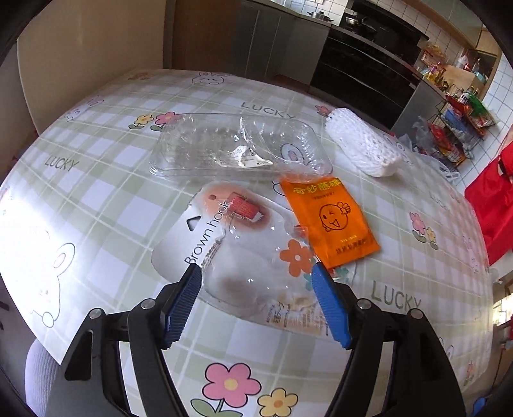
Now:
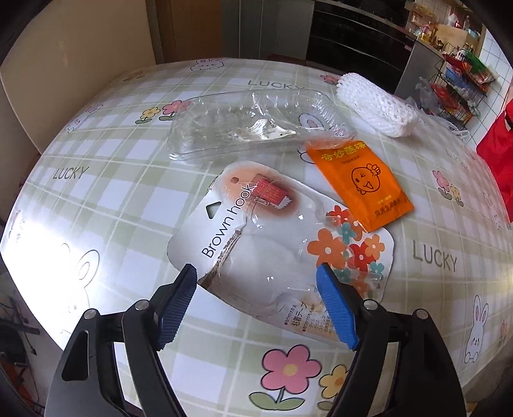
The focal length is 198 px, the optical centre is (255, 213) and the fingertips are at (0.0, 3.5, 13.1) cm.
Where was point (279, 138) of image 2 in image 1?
[255, 167]
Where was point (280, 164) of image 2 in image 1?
[252, 190]
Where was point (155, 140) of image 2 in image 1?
[142, 149]
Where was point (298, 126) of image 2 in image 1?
[276, 157]
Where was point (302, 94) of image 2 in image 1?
[289, 124]
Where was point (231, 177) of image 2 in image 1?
[209, 194]
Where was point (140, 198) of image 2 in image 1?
[119, 203]
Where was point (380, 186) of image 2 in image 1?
[347, 225]
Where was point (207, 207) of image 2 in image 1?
[188, 220]
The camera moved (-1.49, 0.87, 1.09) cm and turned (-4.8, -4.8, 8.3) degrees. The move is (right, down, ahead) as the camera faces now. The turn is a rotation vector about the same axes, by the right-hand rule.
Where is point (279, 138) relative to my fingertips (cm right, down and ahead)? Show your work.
Same point in image 1: (255, 167)
Lens distortion: too large to triangulate
Depth ≈ 18.2 cm
Right of the camera ≈ 2.4 cm
Down from the camera ≈ -7.3 cm
From the fingertips = (right, down, depth) - fingertips = (2.4, -7.3, 18.2) - (0.0, 3.5, 13.1) = (2.4, -10.8, 5.1) cm
Between the fingers? no
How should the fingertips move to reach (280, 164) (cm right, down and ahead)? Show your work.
Same point in image 1: (252, 190)
Lens distortion: small
Without the rotation = (252, 190) rotated by (4.8, 4.8, -8.3) degrees = (264, 172)
Disparity in x = 264 - 280 = -16 px
Pixels from centre = 264 - 255 = 9 px
Depth = (focal length * move right - pixels from centre * move ahead) / disparity = (198 * (-1.49) - 9 * 1.09) / (-16) = (-295.02 - 9.81) / (-16) = -304.83 / (-16) = 19.1 cm
Right of the camera = (x - centre x) * depth / focal length = (280 - 255) * 19.1 / 198 = 2.4 cm
Down from the camera = (y - centre y) * depth / focal length = (164 - 213) * 19.1 / 198 = -4.7 cm
From the fingertips = (right, down, depth) - fingertips = (2.4, -4.7, 19.1) - (0.0, 3.5, 13.1) = (2.4, -8.2, 6.0) cm
Between the fingers? no
